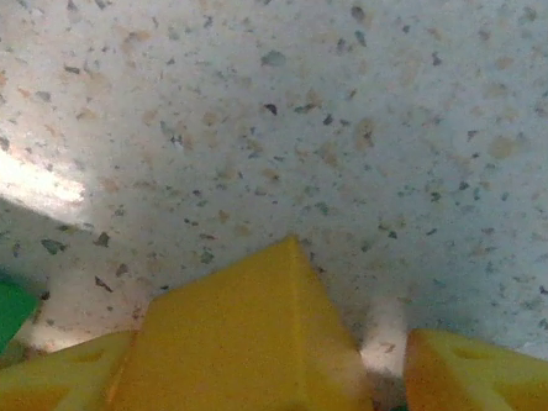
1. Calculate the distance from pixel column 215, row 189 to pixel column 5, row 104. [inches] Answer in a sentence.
Taking depth into account, pixel column 215, row 189 and pixel column 5, row 104 are 1.5 in apart.
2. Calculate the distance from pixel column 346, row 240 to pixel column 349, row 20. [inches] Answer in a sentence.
Taking depth into account, pixel column 346, row 240 and pixel column 349, row 20 are 1.5 in apart.
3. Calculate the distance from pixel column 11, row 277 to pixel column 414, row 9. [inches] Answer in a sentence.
Taking depth into account, pixel column 11, row 277 and pixel column 414, row 9 are 3.5 in apart.
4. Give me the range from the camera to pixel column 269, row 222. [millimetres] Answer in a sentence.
Pixel column 269, row 222 appears at a camera distance of 89 mm.
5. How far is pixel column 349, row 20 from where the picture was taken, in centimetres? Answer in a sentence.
Looking through the camera, pixel column 349, row 20 is about 7.4 cm away.
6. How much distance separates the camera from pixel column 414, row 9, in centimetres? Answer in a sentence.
The estimated depth of pixel column 414, row 9 from the camera is 7.3 cm.
